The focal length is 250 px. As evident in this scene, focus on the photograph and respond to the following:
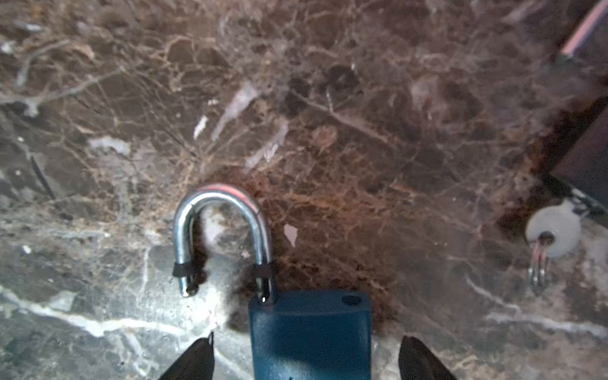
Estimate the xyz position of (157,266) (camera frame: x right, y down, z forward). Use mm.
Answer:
(-60, 30, 102)

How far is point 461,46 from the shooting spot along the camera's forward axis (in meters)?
0.087

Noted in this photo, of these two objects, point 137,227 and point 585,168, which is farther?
point 137,227

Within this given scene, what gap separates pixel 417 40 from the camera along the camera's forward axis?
0.287 feet

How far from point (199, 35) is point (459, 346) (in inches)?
5.85

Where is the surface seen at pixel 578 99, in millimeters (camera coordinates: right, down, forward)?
(92, -28, 87)

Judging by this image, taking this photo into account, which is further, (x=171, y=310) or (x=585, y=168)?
(x=171, y=310)

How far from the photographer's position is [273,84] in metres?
0.091

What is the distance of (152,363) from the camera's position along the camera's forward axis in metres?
0.108

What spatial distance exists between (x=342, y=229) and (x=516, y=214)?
6.4 centimetres

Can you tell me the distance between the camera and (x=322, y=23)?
8.8cm

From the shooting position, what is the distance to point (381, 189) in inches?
3.69

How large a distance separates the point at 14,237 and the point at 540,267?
0.653 feet

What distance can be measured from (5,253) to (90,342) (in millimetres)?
49

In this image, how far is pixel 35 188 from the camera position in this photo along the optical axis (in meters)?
0.100

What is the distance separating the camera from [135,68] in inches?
3.65

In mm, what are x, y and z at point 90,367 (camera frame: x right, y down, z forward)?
(-96, 75, 109)

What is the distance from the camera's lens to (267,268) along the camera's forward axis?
0.091 meters

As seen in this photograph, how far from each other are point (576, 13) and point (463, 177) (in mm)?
57

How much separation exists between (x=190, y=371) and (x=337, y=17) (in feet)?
0.376
